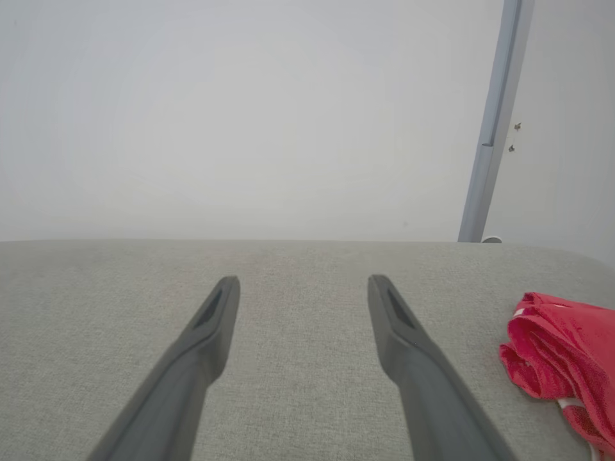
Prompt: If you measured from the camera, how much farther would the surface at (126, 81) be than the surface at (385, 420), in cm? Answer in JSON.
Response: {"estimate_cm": 31.9}

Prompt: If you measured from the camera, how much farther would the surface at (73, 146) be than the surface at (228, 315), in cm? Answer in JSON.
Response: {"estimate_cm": 50.1}

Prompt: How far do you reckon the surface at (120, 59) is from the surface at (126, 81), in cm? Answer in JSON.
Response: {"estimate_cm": 3.6}

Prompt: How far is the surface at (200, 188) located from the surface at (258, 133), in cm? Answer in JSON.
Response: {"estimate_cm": 16.3}

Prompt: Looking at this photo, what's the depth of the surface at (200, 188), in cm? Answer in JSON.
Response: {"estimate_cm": 62.2}

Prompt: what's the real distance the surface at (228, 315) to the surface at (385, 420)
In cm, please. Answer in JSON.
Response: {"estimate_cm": 18.1}

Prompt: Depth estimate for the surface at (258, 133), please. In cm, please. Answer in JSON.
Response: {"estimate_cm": 56.9}

